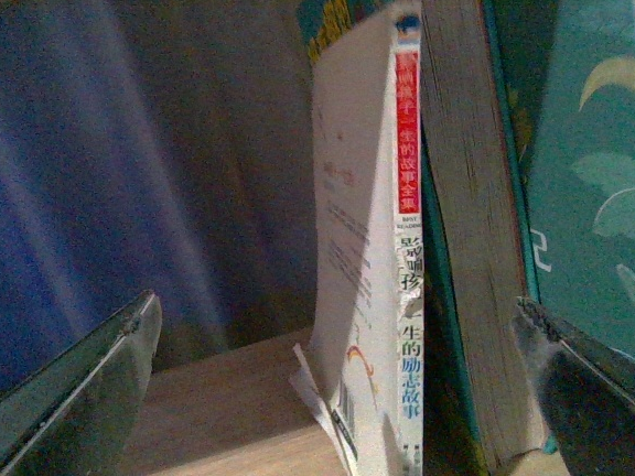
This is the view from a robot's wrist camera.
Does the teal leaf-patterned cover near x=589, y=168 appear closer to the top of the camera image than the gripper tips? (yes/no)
Yes.

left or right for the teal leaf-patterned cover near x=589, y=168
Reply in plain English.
Relative to the end effector, the teal leaf-patterned cover near x=589, y=168 falls on the right.

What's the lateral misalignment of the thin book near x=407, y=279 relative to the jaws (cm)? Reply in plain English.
Seen from the wrist camera, the thin book near x=407, y=279 is offset from the fingertips by 2.5 centimetres to the right.

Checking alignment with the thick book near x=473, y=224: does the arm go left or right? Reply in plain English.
Measured against the claw, the thick book near x=473, y=224 lies right.

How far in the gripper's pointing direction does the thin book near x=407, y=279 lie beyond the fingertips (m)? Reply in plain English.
The approach-axis offset between the TCP and the thin book near x=407, y=279 is 0.029 metres.

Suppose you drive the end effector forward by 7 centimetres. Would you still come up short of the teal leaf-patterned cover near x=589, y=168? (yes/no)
No

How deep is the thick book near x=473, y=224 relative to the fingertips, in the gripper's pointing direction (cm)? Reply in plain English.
To be level with the thick book near x=473, y=224, the gripper must still advance 6.9 centimetres.

